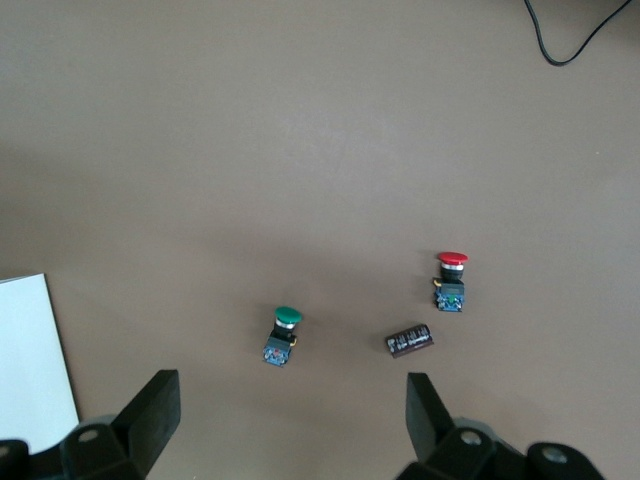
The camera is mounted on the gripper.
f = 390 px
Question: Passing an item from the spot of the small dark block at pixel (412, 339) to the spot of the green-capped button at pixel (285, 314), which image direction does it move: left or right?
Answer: left

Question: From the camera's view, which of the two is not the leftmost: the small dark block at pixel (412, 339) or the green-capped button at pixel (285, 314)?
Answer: the small dark block

